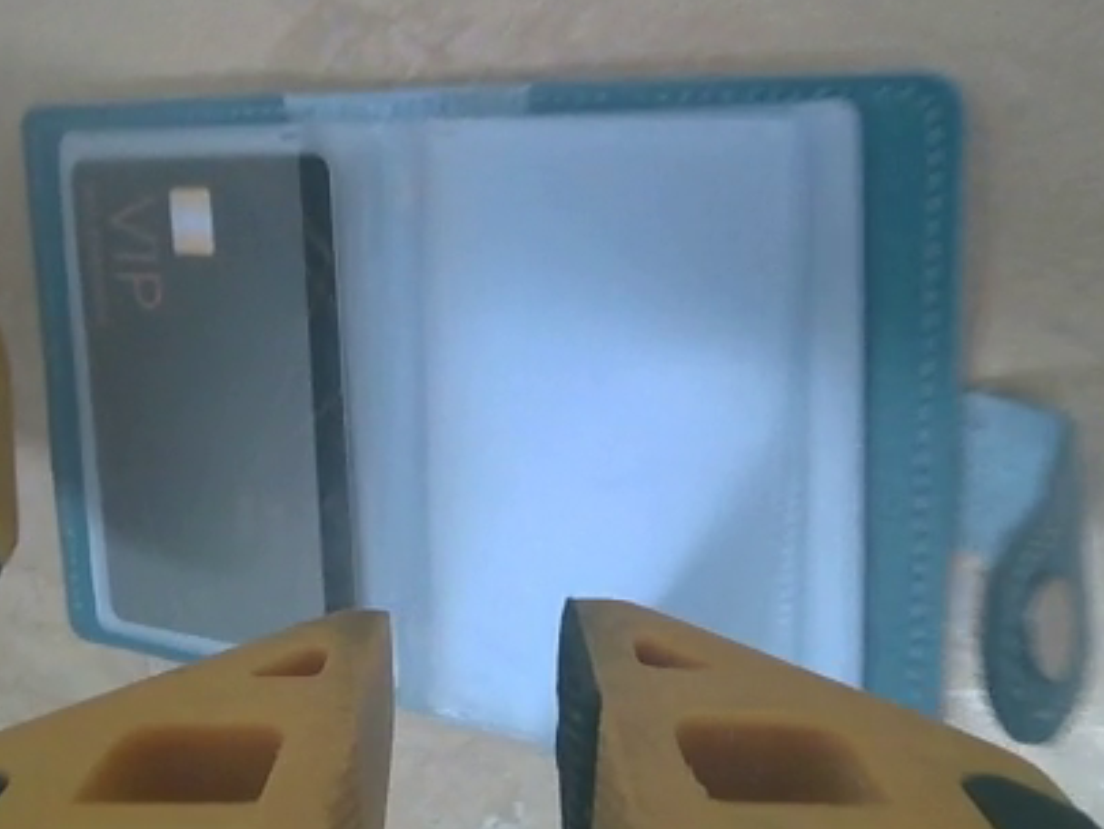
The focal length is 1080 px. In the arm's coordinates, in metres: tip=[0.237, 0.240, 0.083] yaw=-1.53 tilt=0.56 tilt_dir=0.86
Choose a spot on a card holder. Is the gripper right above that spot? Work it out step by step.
Card holder: pixel (920, 355)
Spot straight below the gripper: (686, 457)
Gap right in the picture ≈ 0.031 m
Gap up in the picture ≈ 0.018 m
Picture right, in the arm's axes = (cos(yaw), sin(yaw)) = (cos(-1.53), sin(-1.53)) = (0.041, -0.999)
Picture up, in the arm's axes = (-sin(yaw), cos(yaw)) = (0.999, 0.041)
Move = gap right × picture right + gap up × picture up = 0.031 × (0.041, -0.999) + 0.018 × (0.999, 0.041) = (0.019, -0.030) m
Goal = tip + move = (0.237, 0.240) + (0.019, -0.030) = (0.256, 0.210) m
Length of the move = √(0.019² + (-0.030)²) = 0.036 m
Lined up (within 0.02 m)? 0.036 ≥ 0.02, so no
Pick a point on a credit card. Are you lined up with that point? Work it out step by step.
Credit card: pixel (211, 396)
Spot straight below the gripper: (686, 457)
Gap right in the picture ≈ -0.084 m
Gap up in the picture ≈ 0.002 m
Picture right, in the arm's axes = (cos(yaw), sin(yaw)) = (cos(-1.53), sin(-1.53)) = (0.041, -0.999)
Picture up, in the arm's axes = (-sin(yaw), cos(yaw)) = (0.999, 0.041)
Move = gap right × picture right + gap up × picture up = -0.084 × (0.041, -0.999) + 0.002 × (0.999, 0.041) = (-0.001, 0.084) m
Goal = tip + move = (0.237, 0.240) + (-0.001, 0.084) = (0.236, 0.324) m
Length of the move = √((-0.001)² + 0.084²) = 0.084 m
Lined up (within 0.02 m)? 0.084 ≥ 0.02, so no
